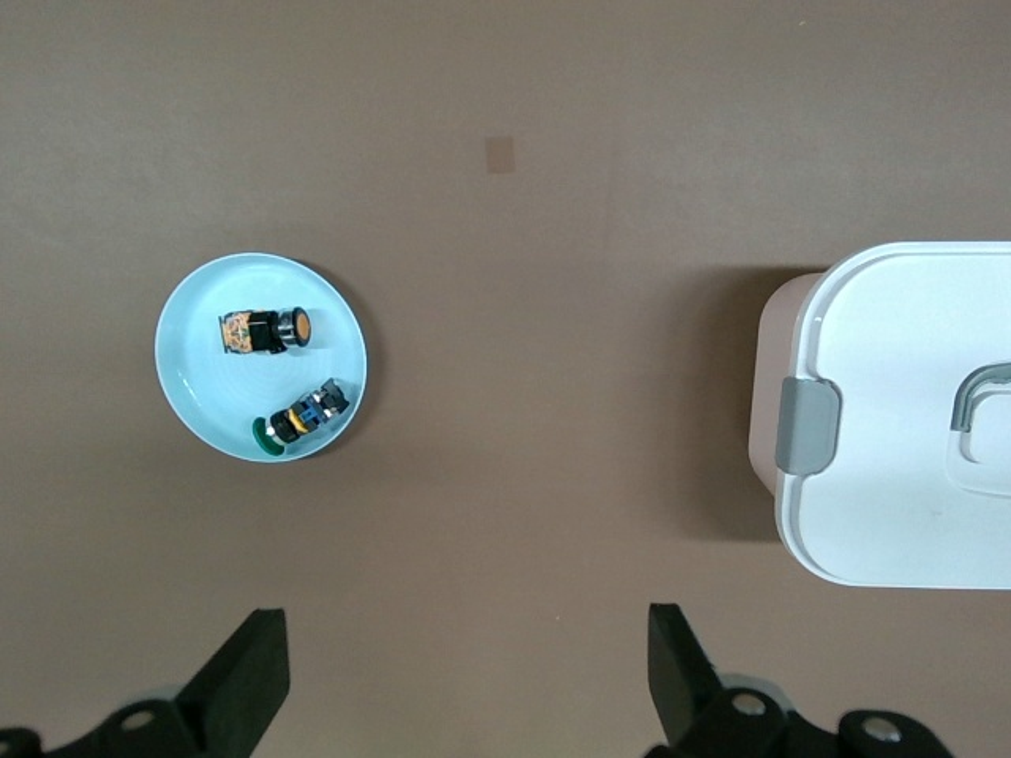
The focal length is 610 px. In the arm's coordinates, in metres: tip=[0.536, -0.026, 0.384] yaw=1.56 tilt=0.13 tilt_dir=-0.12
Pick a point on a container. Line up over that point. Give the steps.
Container: pixel (879, 446)
Spot straight below the gripper: (505, 359)
Error right in the image ≈ 0.250 m
Error up in the image ≈ -0.034 m
Image right, in the arm's axes = (cos(yaw), sin(yaw)) = (cos(1.56), sin(1.56)) = (0.011, 1.000)
Image up, in the arm's axes = (-sin(yaw), cos(yaw)) = (-1.000, 0.011)
Move = error right * image right + error up * image up = 0.250 * (0.011, 1.000) + (-0.034) * (-1.000, 0.011) = (0.037, 0.250) m
New position = tip + move = (0.536, -0.026) + (0.037, 0.250) = (0.573, 0.224) m
Length of the move = sqrt(0.037^2 + 0.250^2) = 0.253 m
Lined up already (within 0.02 m)? 0.253 >= 0.02, so no
